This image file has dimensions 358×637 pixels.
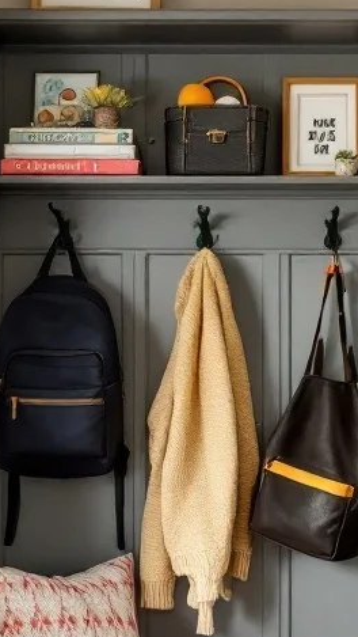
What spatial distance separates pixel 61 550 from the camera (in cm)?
361

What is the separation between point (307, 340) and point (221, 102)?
0.62m

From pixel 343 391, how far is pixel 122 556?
0.69 meters

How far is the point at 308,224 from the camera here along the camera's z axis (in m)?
3.62

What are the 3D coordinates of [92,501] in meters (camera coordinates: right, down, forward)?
(-0.22, 0.46, 3.62)

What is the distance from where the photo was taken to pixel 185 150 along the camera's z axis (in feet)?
11.5

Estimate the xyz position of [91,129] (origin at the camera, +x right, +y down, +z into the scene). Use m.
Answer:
(-0.21, -0.45, 3.51)

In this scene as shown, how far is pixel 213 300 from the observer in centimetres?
354

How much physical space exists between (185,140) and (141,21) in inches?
11.6

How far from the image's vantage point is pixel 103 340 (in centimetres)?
353

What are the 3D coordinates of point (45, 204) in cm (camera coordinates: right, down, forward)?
(-33, -28, 366)

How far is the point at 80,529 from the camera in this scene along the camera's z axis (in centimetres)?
362

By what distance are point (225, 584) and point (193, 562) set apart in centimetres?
17

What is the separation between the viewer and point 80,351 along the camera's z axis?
11.5 ft

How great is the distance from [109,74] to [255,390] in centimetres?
88

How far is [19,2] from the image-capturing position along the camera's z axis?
3715mm

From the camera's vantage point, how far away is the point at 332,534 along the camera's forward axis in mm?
3373

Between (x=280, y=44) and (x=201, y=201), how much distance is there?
441 millimetres
